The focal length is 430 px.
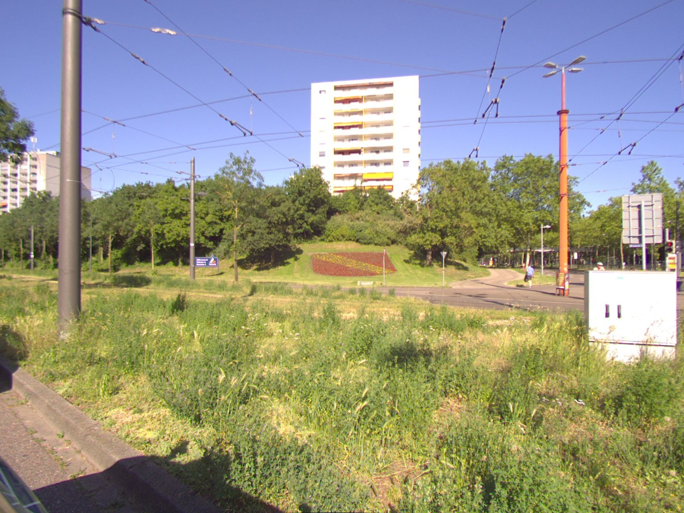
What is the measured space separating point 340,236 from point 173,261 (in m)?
24.6

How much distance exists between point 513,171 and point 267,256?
45071 millimetres

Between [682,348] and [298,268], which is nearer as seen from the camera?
[682,348]

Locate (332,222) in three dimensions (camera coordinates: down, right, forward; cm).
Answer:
(-422, -120, 5545)

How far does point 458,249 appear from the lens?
48.2 metres

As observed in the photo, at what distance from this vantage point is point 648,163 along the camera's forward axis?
54.9m

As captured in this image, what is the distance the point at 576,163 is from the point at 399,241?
31.1 meters

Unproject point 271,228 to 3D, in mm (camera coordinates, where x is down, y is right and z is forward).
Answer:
(-2915, -7396, 44578)

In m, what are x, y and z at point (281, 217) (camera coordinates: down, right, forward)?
(-3.92, -6.18, 43.71)

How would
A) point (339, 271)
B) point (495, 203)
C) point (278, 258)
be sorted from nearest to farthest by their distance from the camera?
point (339, 271)
point (278, 258)
point (495, 203)

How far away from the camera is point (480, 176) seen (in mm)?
74630

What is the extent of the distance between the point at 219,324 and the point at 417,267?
40.7 meters

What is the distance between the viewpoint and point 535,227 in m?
69.4

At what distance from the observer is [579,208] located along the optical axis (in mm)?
66773

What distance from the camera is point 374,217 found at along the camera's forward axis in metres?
55.3

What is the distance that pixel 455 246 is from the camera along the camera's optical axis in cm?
4761

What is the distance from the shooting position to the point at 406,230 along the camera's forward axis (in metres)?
53.9

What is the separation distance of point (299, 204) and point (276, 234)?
1156cm

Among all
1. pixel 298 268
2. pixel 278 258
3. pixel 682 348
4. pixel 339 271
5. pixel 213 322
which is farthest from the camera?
pixel 278 258

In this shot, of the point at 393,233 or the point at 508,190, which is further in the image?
the point at 508,190

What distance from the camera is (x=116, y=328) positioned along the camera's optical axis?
7.29 meters

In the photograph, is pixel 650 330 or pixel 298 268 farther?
pixel 298 268

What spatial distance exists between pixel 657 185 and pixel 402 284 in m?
38.8
